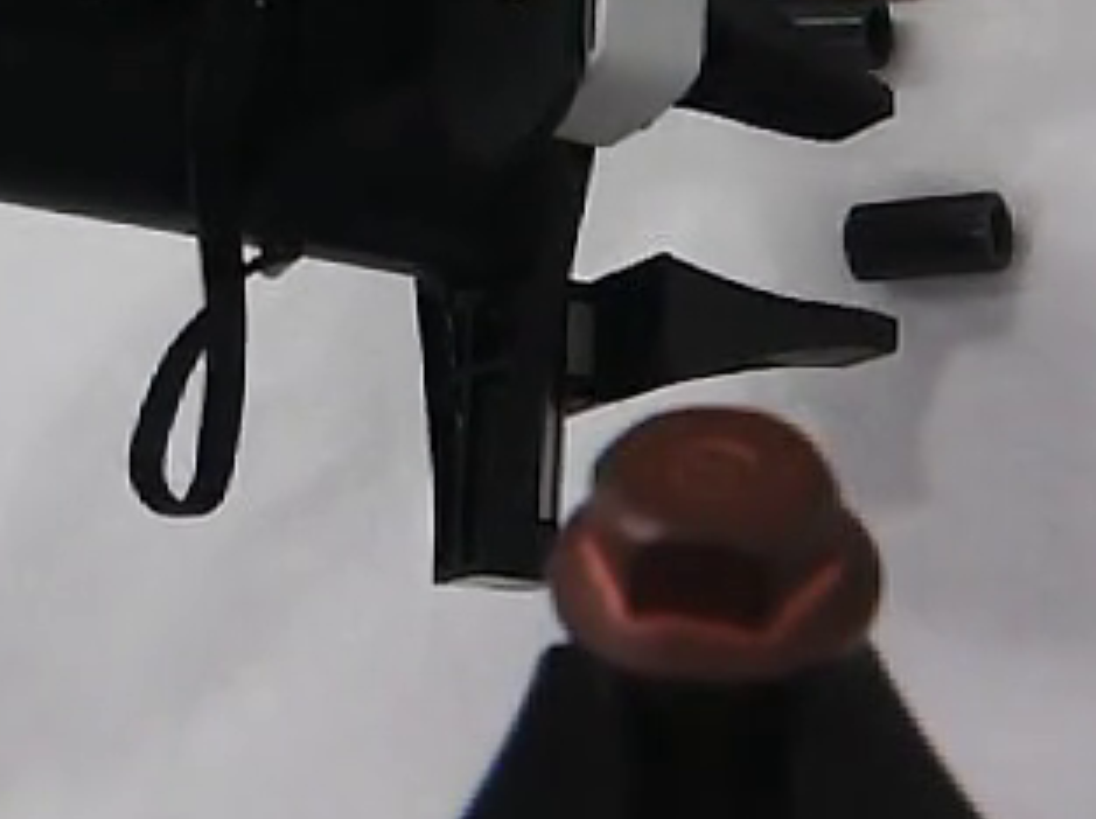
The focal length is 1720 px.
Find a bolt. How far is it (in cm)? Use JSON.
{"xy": [716, 561], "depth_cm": 9.5}
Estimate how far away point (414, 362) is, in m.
0.449
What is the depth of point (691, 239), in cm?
42.1
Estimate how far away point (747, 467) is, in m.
0.099
